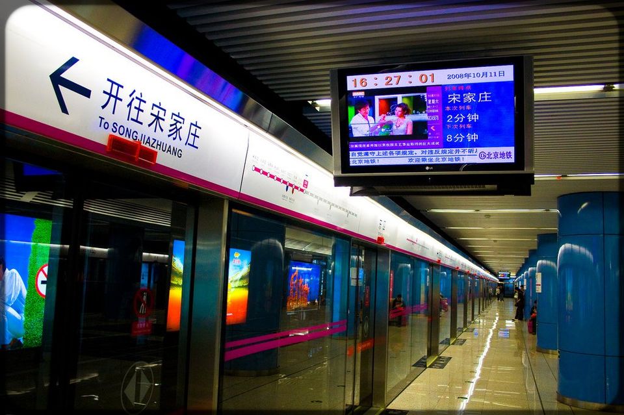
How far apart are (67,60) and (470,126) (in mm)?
2210

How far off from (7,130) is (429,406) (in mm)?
6919

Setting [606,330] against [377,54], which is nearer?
[377,54]

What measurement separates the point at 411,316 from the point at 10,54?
959 centimetres

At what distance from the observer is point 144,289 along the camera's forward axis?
3.04m

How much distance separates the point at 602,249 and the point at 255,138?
641cm

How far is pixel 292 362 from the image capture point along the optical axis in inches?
188

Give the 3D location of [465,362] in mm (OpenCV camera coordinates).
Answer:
(3364, 3414, 11836)

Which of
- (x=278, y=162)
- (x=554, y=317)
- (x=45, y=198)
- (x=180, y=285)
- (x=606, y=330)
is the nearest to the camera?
(x=45, y=198)

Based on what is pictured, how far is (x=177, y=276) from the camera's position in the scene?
339 centimetres

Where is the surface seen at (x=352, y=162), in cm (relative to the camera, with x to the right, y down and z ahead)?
(26, -29, 343)

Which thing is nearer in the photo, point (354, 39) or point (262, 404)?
point (354, 39)

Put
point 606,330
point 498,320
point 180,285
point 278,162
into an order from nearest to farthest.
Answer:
point 180,285 → point 278,162 → point 606,330 → point 498,320

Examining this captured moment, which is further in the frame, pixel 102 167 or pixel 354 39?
pixel 354 39

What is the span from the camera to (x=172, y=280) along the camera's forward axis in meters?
3.32

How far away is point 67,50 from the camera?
83.0 inches

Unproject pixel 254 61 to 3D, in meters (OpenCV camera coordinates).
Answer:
(-0.37, -0.95, 3.48)

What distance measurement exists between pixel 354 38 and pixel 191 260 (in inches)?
68.7

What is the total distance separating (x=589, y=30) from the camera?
2.89 metres

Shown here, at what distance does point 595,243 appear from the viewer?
803 centimetres

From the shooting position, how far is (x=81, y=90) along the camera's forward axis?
2.20 m

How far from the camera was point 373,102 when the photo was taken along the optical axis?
130 inches

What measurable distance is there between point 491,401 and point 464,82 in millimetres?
6191
